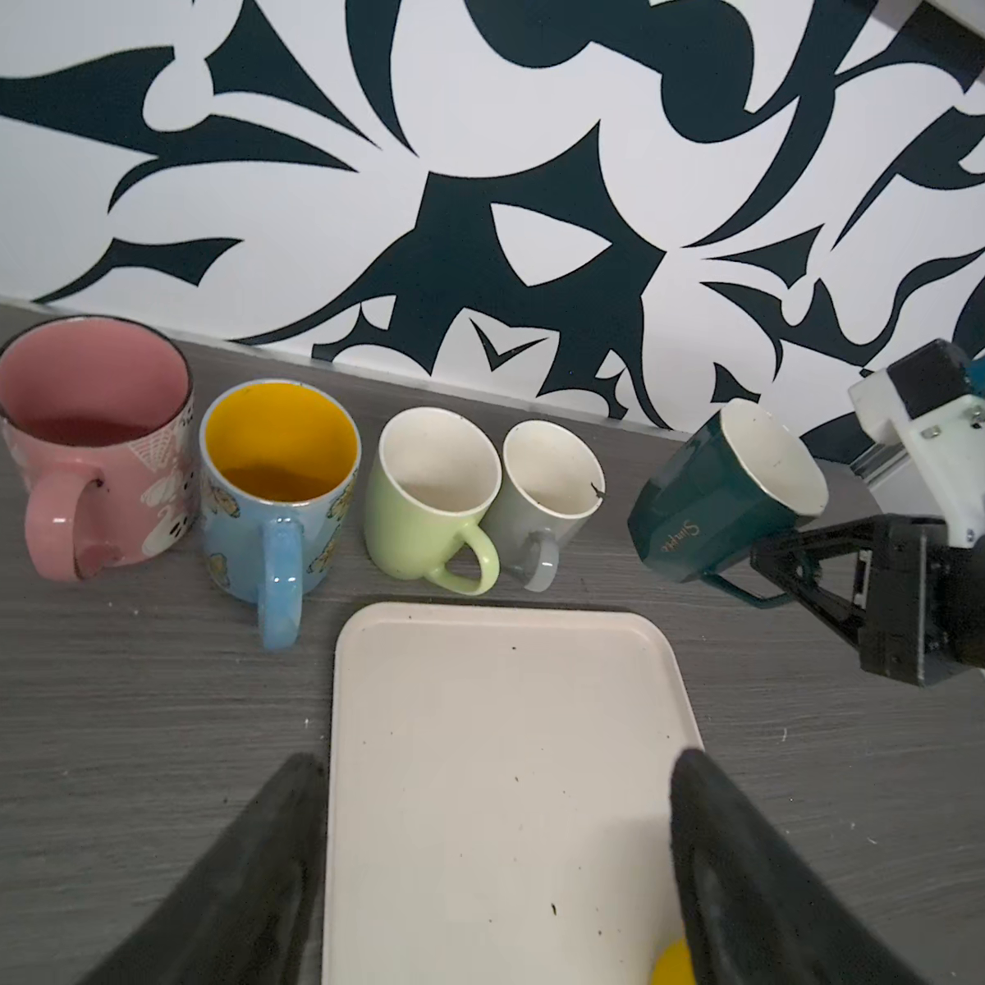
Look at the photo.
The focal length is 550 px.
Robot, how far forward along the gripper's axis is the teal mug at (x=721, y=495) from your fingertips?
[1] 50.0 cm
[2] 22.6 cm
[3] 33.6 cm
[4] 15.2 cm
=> [2] 22.6 cm
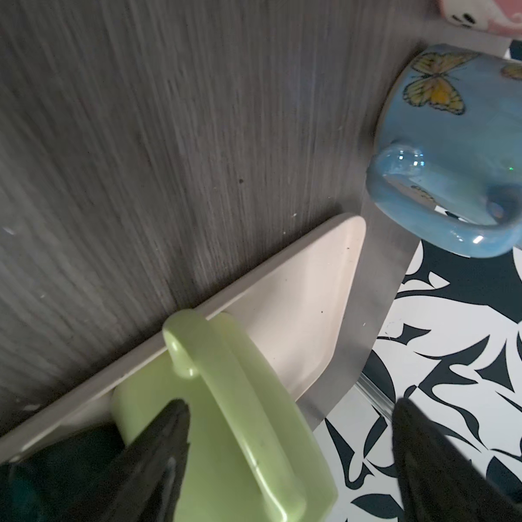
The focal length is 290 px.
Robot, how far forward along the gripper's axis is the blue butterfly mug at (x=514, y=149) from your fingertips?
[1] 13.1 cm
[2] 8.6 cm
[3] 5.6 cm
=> [2] 8.6 cm
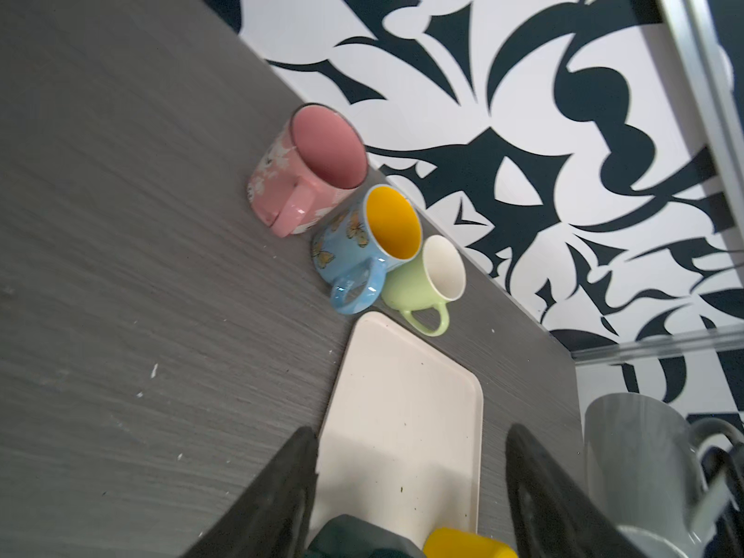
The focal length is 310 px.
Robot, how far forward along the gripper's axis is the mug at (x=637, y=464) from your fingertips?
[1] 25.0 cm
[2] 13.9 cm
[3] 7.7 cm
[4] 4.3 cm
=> [3] 7.7 cm
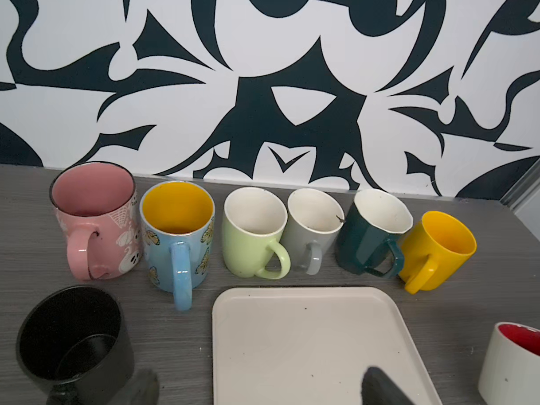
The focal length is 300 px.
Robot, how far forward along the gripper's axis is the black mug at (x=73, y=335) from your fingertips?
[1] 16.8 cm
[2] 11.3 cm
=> [1] 16.8 cm
